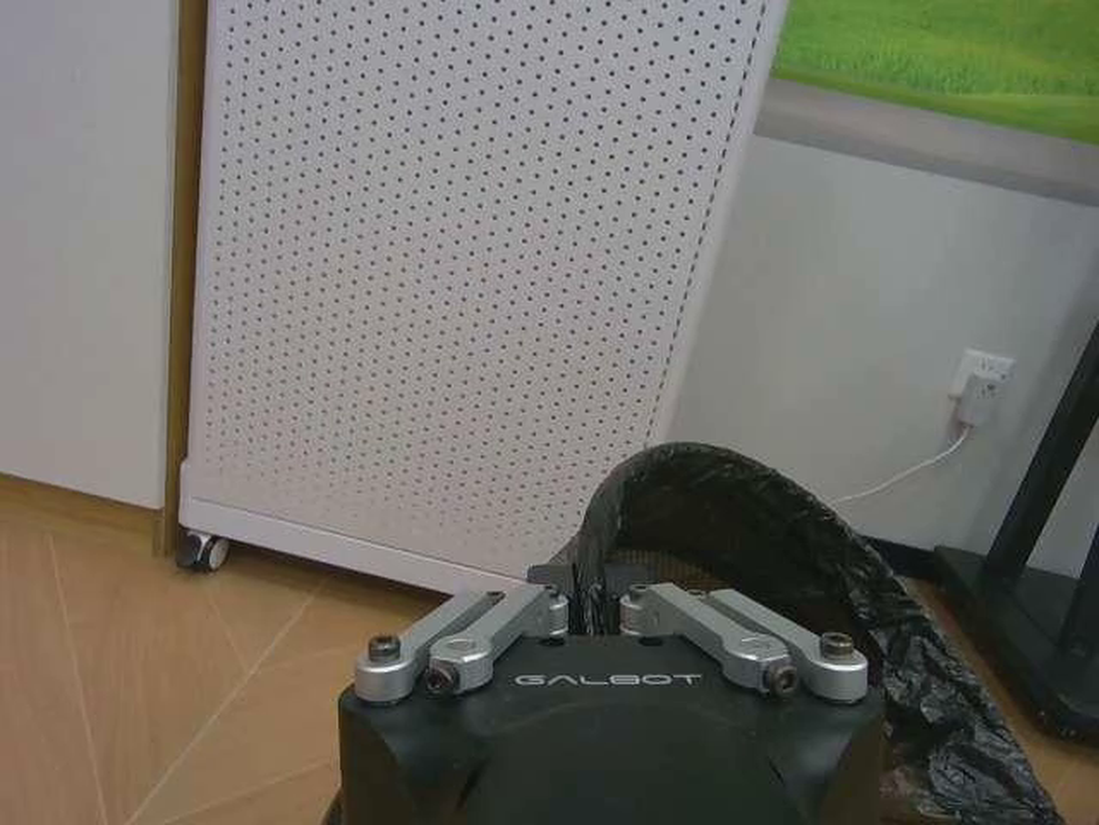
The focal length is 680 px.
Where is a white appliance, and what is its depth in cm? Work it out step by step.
Location: (464, 213)
Edge pixels: (198, 270), (702, 300)
Span in the image = sqrt((702 - 198)**2 + (300 - 270)**2) = 505 px
Real span ~ 52.3 cm
Distance from the camera = focal length * real span / span in the image = 680 * 52.3 / 505 = 70.4 cm
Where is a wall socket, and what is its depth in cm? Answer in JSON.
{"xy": [986, 365], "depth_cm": 111.6}
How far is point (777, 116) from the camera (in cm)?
104.0
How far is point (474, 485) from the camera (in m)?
0.749
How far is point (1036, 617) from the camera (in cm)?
100.3
